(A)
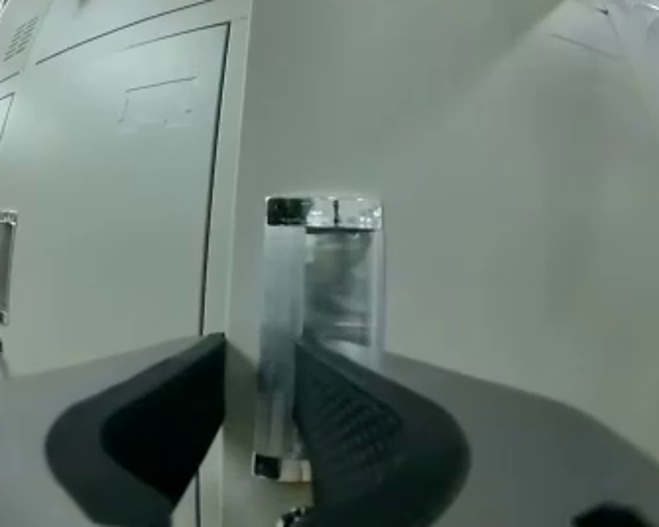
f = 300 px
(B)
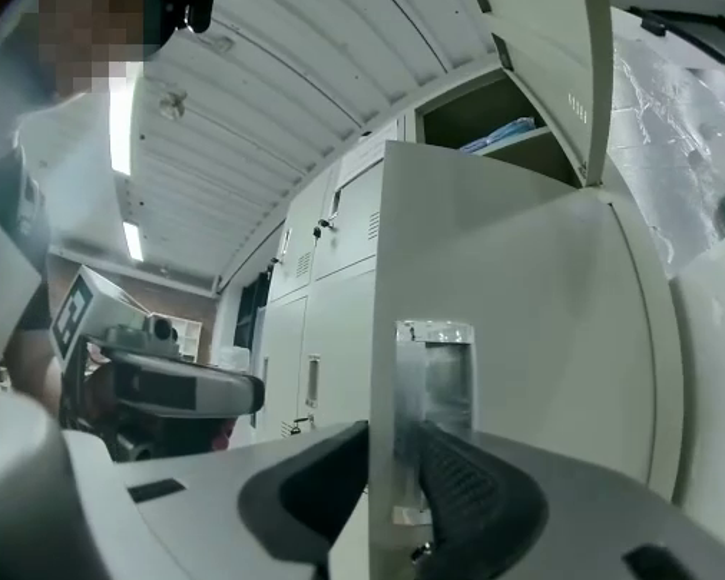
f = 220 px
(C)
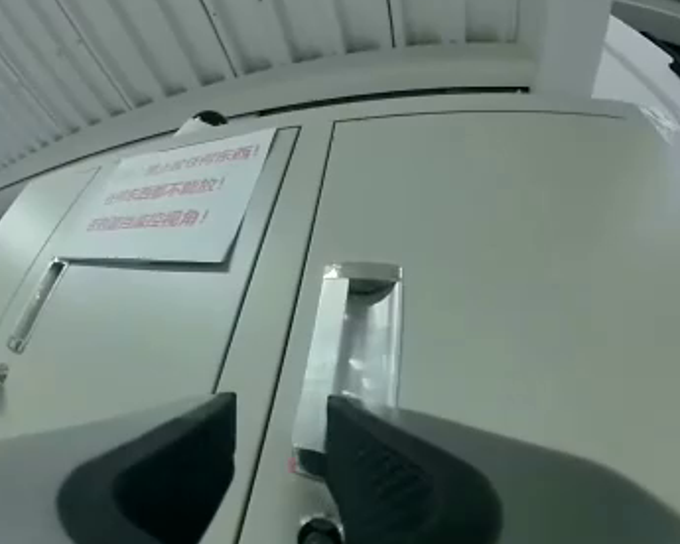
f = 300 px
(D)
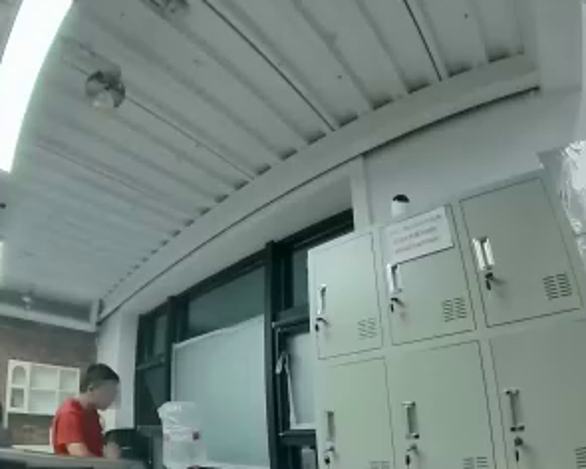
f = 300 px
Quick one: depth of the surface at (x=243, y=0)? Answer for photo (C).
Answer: approximately 0.897 m
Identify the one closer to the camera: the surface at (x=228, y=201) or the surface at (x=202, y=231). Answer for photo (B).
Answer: the surface at (x=228, y=201)
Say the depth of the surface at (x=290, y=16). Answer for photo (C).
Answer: approximately 0.972 m
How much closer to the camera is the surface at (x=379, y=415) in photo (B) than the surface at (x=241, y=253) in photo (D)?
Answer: 2.748 m
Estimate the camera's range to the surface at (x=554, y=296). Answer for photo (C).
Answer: approximately 0.137 m
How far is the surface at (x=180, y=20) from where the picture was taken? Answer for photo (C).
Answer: approximately 0.938 m
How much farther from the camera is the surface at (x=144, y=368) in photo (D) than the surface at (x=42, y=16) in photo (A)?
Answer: 3.433 m
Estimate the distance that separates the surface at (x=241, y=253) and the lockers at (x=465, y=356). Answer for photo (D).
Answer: approximately 2.384 m
